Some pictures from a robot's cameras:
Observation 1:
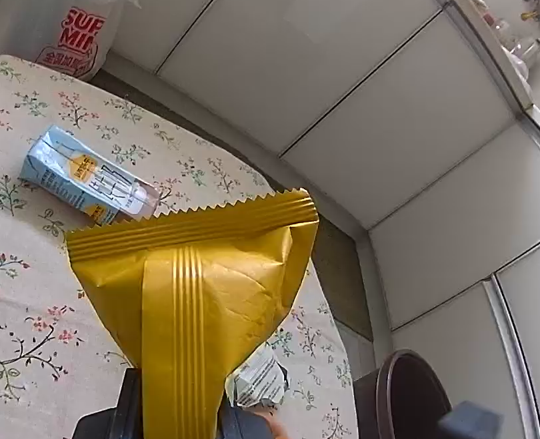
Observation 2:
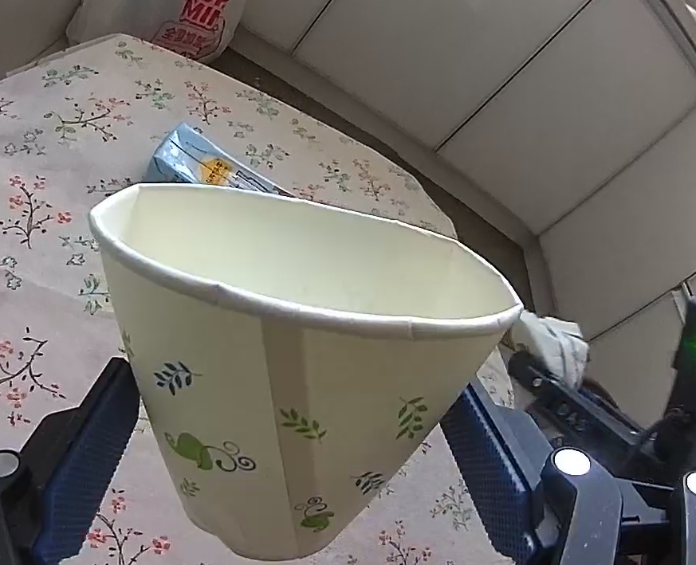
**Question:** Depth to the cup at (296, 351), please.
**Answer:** The camera is separated from the cup at (296, 351) by 71 mm.

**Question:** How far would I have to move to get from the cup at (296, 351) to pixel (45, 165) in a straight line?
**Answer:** From the cup at (296, 351) to pixel (45, 165) it is 322 mm.

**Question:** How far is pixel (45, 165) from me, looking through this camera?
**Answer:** In camera coordinates, pixel (45, 165) has a depth of 298 mm.

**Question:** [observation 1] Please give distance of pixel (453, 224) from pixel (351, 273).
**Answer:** The Euclidean distance from pixel (453, 224) to pixel (351, 273) measures 358 mm.

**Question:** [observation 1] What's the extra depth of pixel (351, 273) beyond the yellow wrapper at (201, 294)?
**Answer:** The front-to-back separation from the yellow wrapper at (201, 294) back to pixel (351, 273) is 1171 mm.

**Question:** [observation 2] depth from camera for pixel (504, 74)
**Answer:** The camera sees pixel (504, 74) at a depth of 960 mm.

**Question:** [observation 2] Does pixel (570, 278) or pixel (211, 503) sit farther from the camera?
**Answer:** Between pixel (211, 503) and pixel (570, 278), the one that lies farther from the camera is pixel (570, 278).

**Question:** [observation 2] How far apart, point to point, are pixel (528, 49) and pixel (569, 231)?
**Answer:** distance from pixel (528, 49) to pixel (569, 231) is roughly 498 mm

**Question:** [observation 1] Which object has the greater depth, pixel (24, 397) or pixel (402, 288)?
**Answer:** Out of pixel (24, 397) and pixel (402, 288), the one further from the camera is pixel (402, 288).

